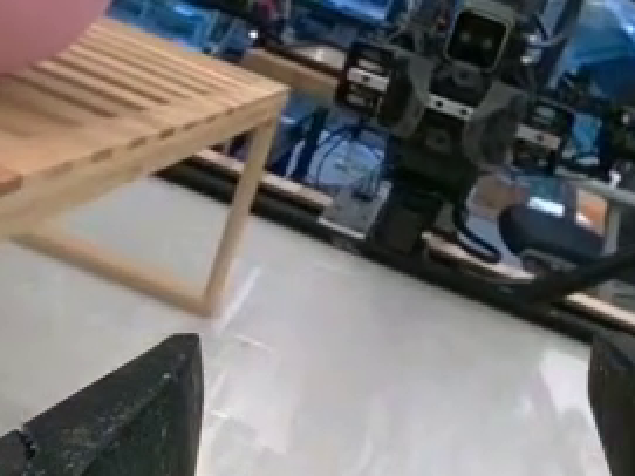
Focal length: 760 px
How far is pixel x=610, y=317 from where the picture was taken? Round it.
approx. 84 centimetres
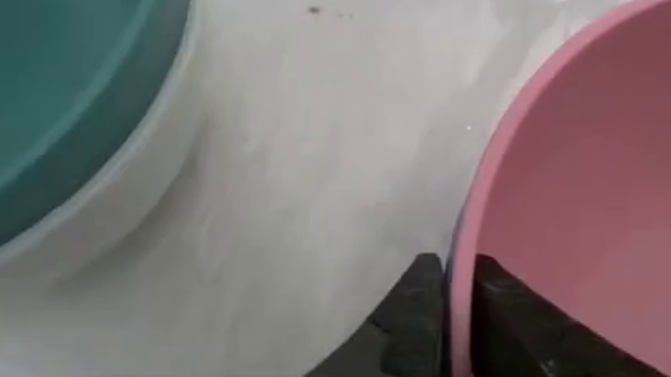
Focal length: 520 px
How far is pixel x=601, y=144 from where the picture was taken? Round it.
approx. 12 centimetres
